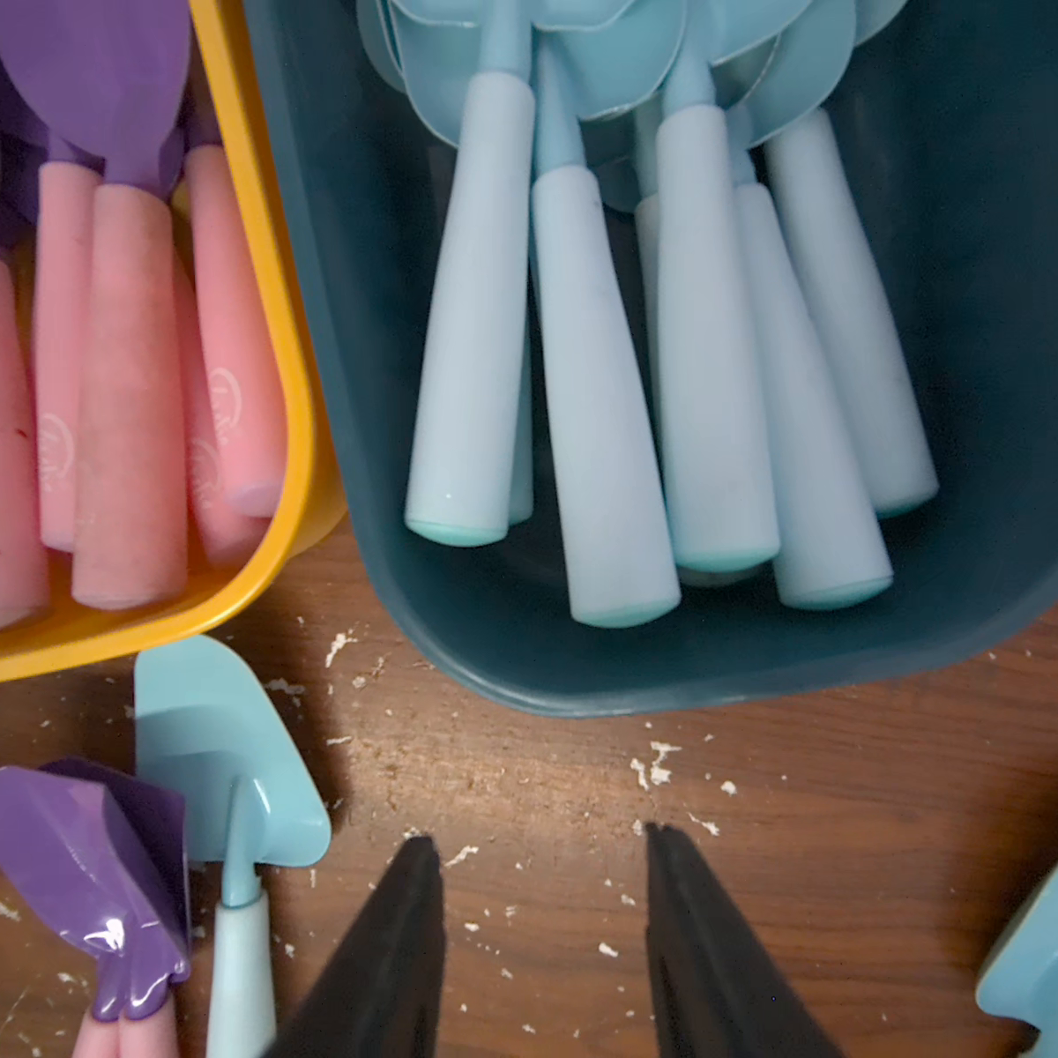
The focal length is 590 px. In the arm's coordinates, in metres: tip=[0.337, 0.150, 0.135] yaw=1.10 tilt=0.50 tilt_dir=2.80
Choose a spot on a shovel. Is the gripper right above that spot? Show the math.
Shovel: pixel (217, 751)
Going straight down, the gripper lands at: (532, 693)
Offset right in the image: about -0.116 m
Offset up in the image: about -0.023 m
Image right, in the arm's axes = (cos(yaw), sin(yaw)) = (cos(1.10), sin(1.10)) = (0.454, 0.891)
Image up, in the arm's axes = (-sin(yaw), cos(yaw)) = (-0.891, 0.454)
Move = offset right * image right + offset up * image up = -0.116 * (0.454, 0.891) + (-0.023) * (-0.891, 0.454) = (-0.032, -0.114) m
Target = tip + move = (0.337, 0.150) + (-0.032, -0.114) = (0.305, 0.036) m
Length of the move = sqrt((-0.032)^2 + (-0.114)^2) = 0.118 m
Lined up (within 0.02 m)? 0.118 >= 0.02, so no
